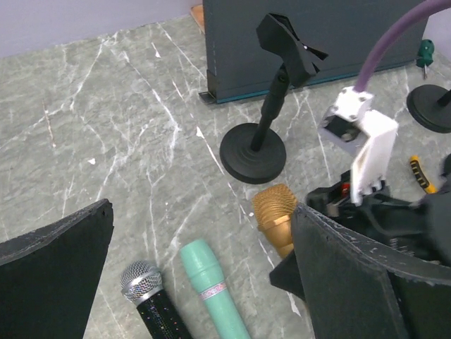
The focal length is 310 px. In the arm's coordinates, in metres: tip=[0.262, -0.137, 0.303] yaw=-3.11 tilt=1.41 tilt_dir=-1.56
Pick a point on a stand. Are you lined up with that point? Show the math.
Stand: pixel (251, 148)
Going straight down, the gripper lands at: (185, 293)
Gap right in the image ~ 0.093 m
Gap up in the image ~ 0.216 m
Image right, in the arm's axes = (cos(yaw), sin(yaw)) = (cos(-3.11), sin(-3.11)) = (-1.000, -0.032)
Image up, in the arm's axes = (-sin(yaw), cos(yaw)) = (0.032, -1.000)
Move = gap right * image right + gap up * image up = 0.093 * (-1.000, -0.032) + 0.216 * (0.032, -1.000) = (-0.086, -0.219) m
New position = tip + move = (0.262, -0.137) + (-0.086, -0.219) = (0.176, -0.356) m
Distance to move = sqrt((-0.086)**2 + (-0.219)**2) = 0.235 m
Lined up (within 0.02 m)? 0.235 >= 0.02, so no
